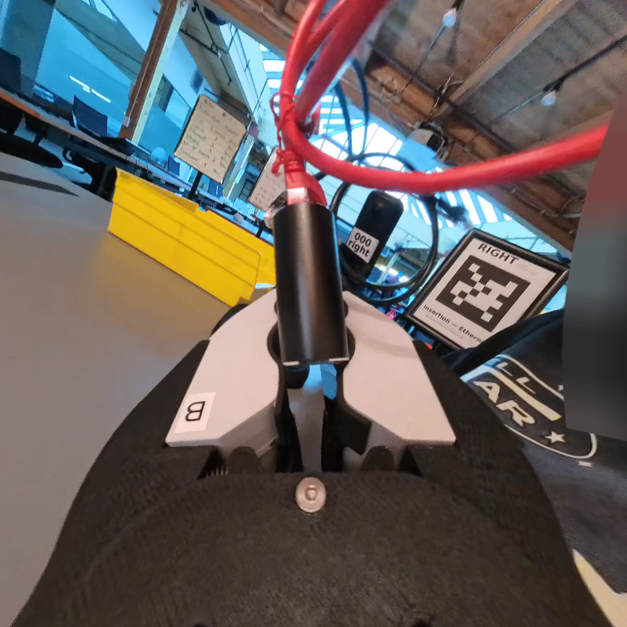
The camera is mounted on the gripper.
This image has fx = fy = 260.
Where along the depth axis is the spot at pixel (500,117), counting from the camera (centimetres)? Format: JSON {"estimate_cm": 338.1}
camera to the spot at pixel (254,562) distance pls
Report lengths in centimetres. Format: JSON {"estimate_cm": 4.1}
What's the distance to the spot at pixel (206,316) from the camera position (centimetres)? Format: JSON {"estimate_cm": 35.1}
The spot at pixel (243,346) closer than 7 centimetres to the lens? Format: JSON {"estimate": false}
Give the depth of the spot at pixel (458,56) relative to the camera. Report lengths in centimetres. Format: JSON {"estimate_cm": 293.4}
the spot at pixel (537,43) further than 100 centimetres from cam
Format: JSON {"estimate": true}
